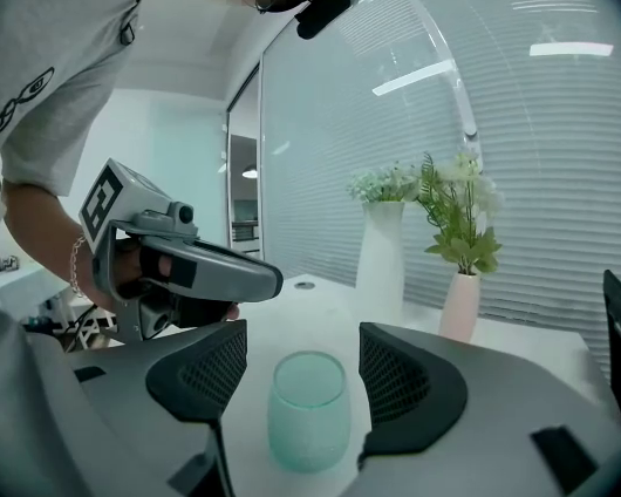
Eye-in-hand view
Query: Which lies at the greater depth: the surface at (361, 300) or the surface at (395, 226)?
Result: surface at (361, 300)
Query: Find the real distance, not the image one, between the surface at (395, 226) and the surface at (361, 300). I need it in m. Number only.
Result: 0.150
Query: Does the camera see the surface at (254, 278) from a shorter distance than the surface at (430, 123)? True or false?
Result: true
